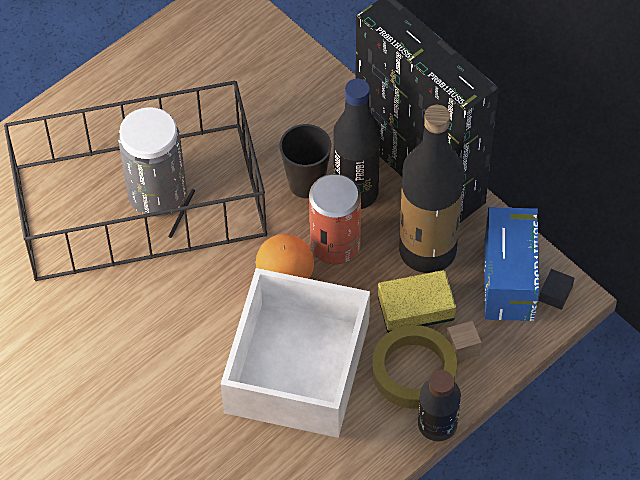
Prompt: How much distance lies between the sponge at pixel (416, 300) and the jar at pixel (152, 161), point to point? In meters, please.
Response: That's roughly 0.38 meters.

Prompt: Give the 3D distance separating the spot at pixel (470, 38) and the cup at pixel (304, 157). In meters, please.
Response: Roughly 0.65 meters.

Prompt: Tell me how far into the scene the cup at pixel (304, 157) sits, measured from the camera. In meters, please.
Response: It's 2.62 meters away.

